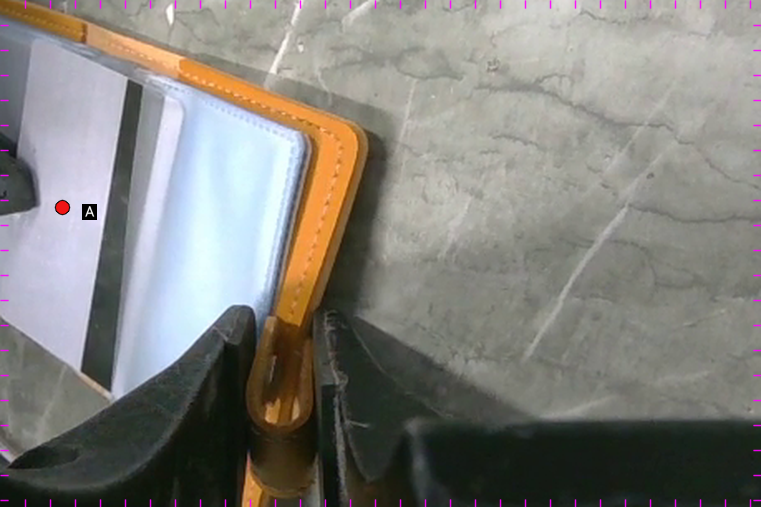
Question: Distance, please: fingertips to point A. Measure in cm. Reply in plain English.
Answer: Point A is located 8.5 centimeters from the end effector's fingertips.

